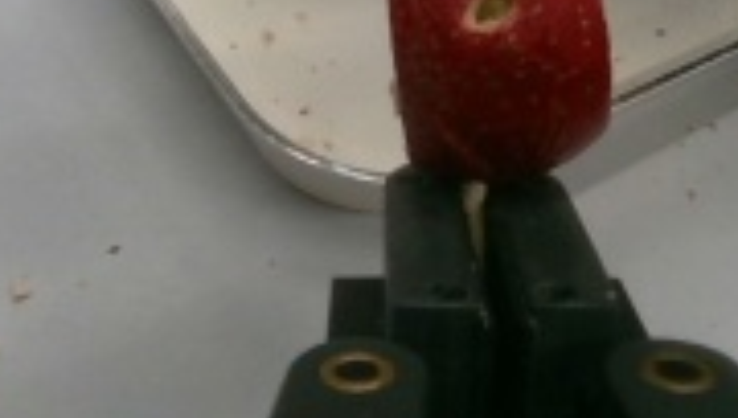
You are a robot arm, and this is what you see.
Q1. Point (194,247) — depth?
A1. Estimated at 6 inches.

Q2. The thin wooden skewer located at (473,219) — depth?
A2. Estimated at 4 inches.

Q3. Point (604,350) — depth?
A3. Estimated at 3 inches.

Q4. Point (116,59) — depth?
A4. Estimated at 7 inches.

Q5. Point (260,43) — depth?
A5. Estimated at 7 inches.

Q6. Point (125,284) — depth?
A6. Estimated at 6 inches.

